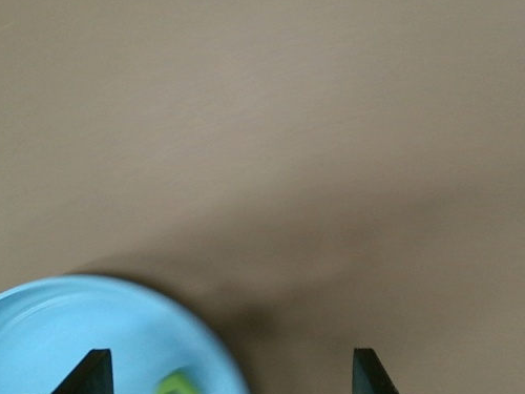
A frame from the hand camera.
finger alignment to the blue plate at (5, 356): Left by 15 centimetres / down by 4 centimetres
